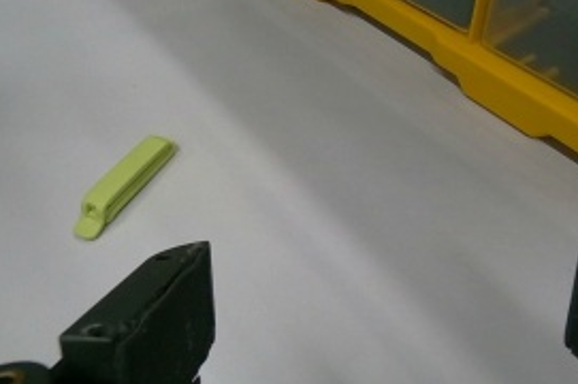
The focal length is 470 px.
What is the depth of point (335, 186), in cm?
23.4
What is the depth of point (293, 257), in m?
0.21
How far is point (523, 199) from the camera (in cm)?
22.5
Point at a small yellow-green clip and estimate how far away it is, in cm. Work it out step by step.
Pixel: (122, 186)
Opposite edges: (75, 232), (163, 139)
Size in the image = sqrt((163 - 75)^2 + (232 - 139)^2) = 128 px
Actual size: about 6.3 cm
Depth = focal length * actual size / size in the image = 470 * 6.3 / 128 = 23.1 cm
